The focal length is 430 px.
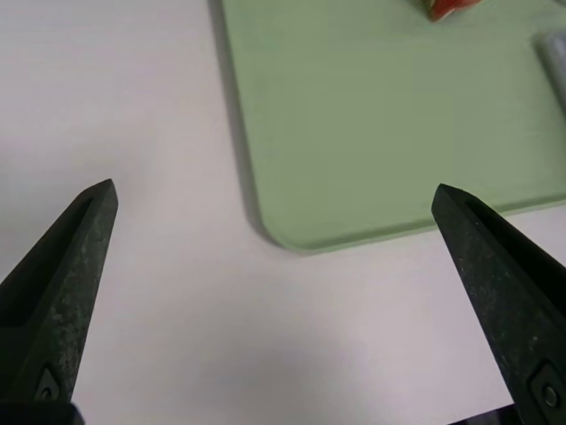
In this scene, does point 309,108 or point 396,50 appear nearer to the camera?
point 309,108

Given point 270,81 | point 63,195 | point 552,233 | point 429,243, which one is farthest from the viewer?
point 552,233

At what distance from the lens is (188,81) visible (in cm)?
28.5

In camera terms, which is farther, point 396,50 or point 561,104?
point 561,104

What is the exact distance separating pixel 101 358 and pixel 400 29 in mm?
317

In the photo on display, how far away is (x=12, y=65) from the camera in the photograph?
251mm

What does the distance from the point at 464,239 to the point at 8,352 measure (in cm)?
10.3

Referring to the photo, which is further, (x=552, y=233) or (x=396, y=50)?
(x=552, y=233)

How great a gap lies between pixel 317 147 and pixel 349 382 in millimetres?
164

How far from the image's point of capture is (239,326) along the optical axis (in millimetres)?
281

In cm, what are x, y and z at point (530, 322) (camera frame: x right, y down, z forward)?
(4.7, 2.1, 8.7)

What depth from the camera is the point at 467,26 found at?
35.6 cm

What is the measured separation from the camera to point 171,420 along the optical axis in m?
0.262

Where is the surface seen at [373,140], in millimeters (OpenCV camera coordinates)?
(65, -53, 321)

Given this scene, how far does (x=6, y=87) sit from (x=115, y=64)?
0.068m

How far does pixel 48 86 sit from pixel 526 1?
385 millimetres

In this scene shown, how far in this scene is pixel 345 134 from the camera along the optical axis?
12.39 inches

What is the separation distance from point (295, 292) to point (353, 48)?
0.603ft

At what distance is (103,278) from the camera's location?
257 millimetres

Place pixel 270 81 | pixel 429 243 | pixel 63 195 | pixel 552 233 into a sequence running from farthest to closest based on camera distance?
1. pixel 552 233
2. pixel 429 243
3. pixel 270 81
4. pixel 63 195

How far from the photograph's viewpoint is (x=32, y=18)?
0.844ft

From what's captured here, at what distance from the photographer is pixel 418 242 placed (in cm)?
32.7

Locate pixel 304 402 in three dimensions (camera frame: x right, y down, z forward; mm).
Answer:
(14, 127, 290)
